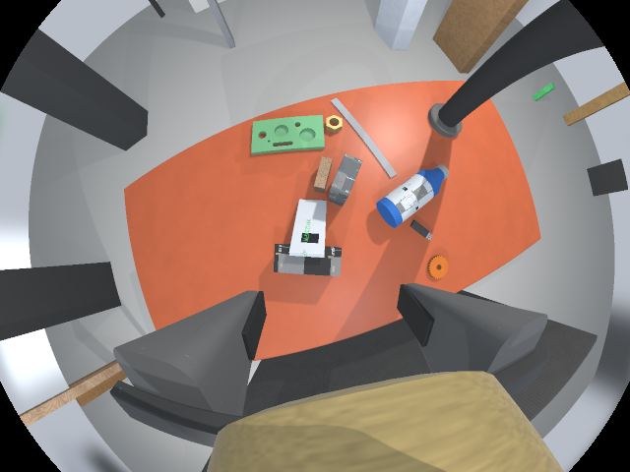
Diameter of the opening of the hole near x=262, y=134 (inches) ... 0.7
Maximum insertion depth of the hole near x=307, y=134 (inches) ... 0.3
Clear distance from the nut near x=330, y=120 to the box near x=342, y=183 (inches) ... 3.5
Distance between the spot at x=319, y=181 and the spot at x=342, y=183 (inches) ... 2.6
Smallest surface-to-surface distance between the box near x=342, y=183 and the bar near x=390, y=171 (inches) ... 2.5
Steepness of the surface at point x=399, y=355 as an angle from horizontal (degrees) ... 90
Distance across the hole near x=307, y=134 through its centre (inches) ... 1.3
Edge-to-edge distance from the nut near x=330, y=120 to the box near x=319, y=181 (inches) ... 3.0
